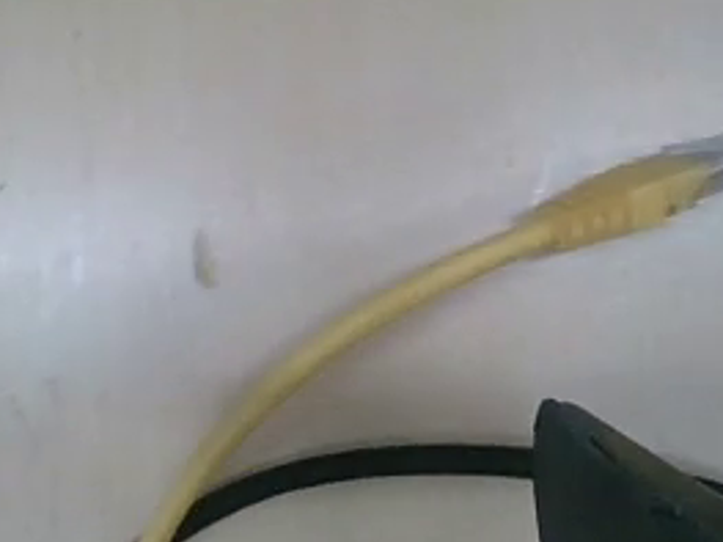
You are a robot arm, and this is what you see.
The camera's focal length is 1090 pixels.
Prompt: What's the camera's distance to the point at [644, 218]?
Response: 213 mm

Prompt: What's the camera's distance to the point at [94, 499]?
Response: 227 mm

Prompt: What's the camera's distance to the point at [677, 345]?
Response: 224 mm

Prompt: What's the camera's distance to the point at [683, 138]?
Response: 225 mm

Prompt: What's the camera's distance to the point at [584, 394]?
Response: 225 mm

